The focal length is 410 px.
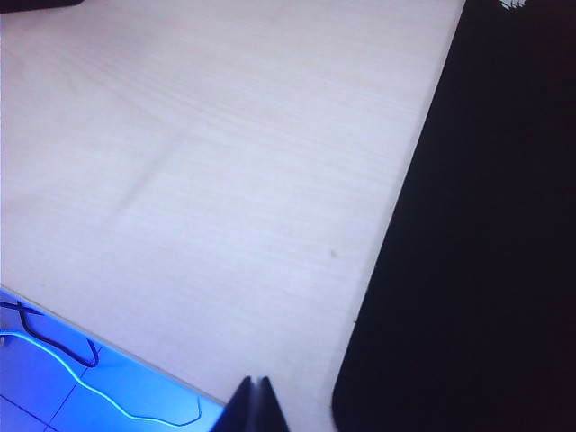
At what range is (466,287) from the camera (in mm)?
141

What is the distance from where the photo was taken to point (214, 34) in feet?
0.768

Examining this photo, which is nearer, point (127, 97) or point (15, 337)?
point (127, 97)

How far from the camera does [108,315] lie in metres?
0.150

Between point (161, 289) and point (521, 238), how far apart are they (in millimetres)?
133

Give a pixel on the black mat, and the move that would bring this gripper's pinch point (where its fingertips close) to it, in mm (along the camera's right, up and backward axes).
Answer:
(485, 225), offset (80, 33, -57)

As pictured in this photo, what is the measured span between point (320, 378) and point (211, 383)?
1.41 inches

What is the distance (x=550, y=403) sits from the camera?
0.394 feet

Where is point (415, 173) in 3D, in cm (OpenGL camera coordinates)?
(5.0, 1.7, -16.8)

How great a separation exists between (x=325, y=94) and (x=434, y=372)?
134 millimetres

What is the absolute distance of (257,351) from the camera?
0.456ft

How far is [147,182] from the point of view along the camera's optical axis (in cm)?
18.2

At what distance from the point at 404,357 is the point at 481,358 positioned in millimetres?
24

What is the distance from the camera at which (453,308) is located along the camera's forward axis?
0.450ft

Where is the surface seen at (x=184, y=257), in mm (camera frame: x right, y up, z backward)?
(-43, -17, -160)

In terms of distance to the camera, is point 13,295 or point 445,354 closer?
point 445,354

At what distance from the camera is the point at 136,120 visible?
203 millimetres
